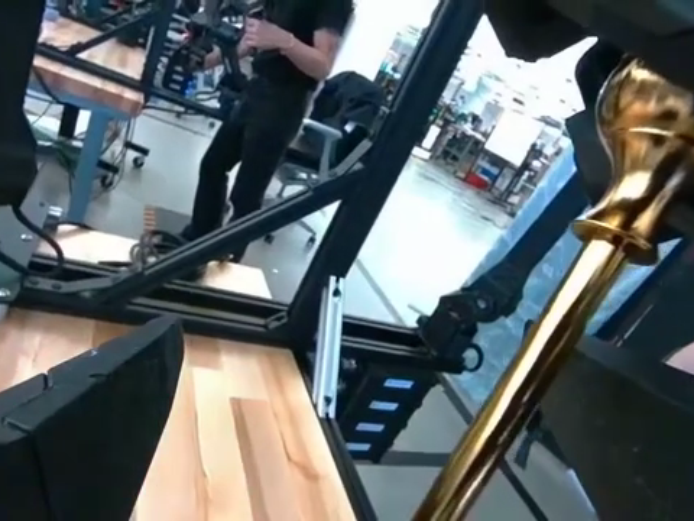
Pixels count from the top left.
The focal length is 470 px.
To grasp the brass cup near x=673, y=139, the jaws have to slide right.
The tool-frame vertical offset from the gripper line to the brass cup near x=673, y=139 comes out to 4.9 cm up.
